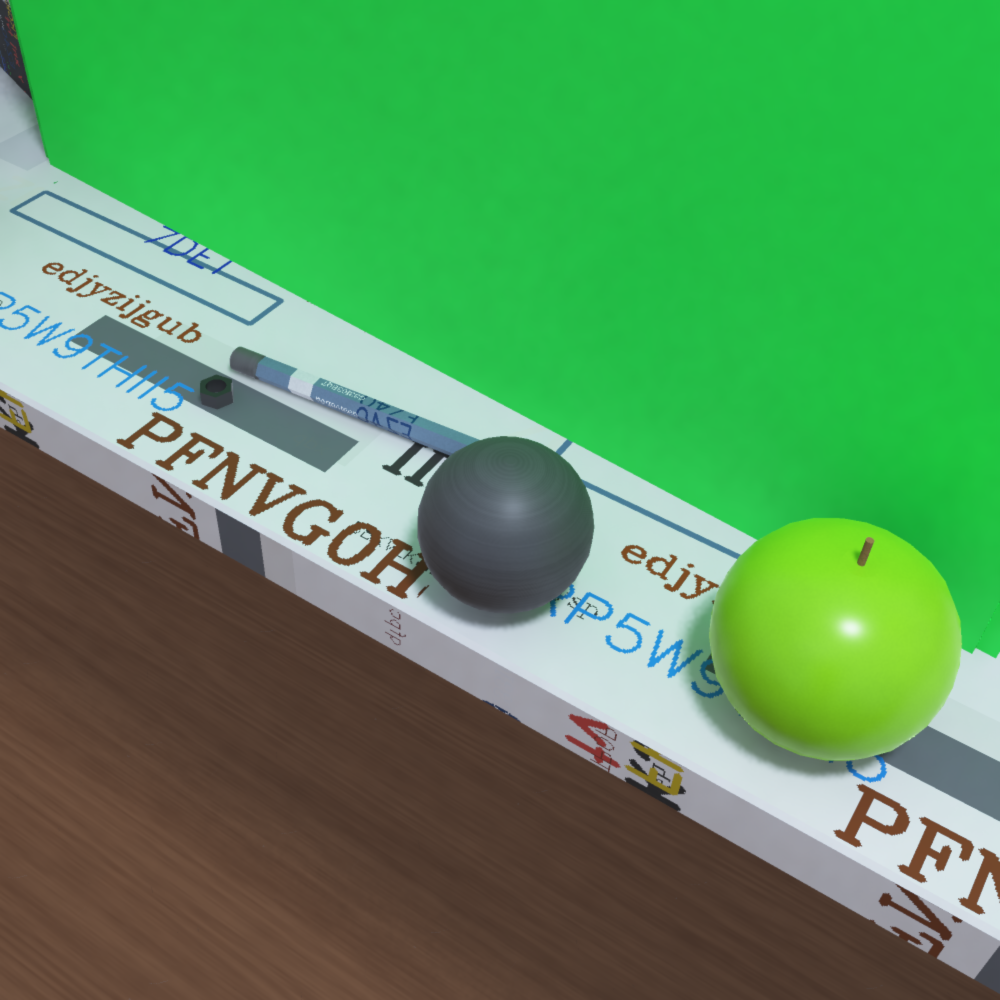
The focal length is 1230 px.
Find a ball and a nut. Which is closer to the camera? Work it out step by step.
Ball: pixel (505, 524), depth ~ 39.8 cm
Nut: pixel (220, 389), depth ~ 51.6 cm
Compare the depths: 39.8 < 51.6
Closer to the camera: ball
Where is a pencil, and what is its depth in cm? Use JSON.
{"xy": [348, 401], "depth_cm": 50.3}
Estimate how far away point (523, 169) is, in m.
0.44
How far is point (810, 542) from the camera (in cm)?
37.7
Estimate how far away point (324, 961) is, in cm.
101.7
